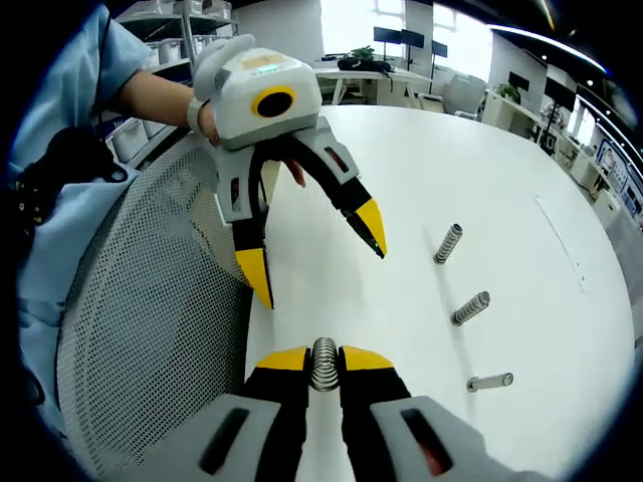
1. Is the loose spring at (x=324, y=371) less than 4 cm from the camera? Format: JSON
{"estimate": false}
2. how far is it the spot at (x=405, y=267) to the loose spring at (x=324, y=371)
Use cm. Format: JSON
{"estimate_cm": 17.6}
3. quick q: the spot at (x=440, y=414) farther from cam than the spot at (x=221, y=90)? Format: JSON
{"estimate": false}
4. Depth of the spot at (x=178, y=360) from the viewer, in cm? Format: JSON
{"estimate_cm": 15.0}
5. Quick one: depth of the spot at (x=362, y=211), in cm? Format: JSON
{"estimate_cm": 16.7}
